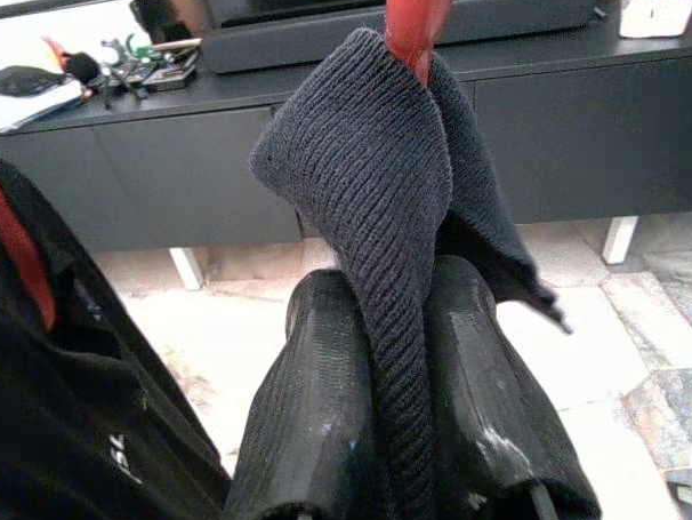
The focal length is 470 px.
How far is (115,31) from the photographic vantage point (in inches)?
46.17

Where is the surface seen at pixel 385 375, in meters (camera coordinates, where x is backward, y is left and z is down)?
(-0.064, -0.005, 0.016)

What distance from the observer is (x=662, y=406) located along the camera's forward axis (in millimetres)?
820

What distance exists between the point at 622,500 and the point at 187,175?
0.99 metres

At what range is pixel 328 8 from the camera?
0.95 meters

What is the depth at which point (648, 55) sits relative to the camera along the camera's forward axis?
29.25 inches

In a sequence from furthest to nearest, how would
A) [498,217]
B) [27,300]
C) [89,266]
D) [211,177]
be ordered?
[211,177]
[89,266]
[27,300]
[498,217]

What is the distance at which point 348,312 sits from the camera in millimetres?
70

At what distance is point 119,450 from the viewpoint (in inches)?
11.61

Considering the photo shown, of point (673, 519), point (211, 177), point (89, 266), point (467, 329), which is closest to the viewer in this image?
point (467, 329)

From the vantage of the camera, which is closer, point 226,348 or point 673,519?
point 673,519

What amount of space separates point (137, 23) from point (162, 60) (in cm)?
19.3

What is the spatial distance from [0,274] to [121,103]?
797mm

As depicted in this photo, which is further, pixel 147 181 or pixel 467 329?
pixel 147 181

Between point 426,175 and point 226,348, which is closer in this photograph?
point 426,175

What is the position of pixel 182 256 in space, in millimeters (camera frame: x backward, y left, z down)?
(-1175, 416, -9)

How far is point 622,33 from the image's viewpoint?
811 mm

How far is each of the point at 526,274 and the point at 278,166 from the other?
7.3 cm

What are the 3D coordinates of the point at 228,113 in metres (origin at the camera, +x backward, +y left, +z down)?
(-0.876, 0.222, -0.278)

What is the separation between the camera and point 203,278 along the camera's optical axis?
129.0 cm

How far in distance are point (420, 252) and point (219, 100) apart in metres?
0.88

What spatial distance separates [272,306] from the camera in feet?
3.83

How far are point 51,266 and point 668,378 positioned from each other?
1006 mm
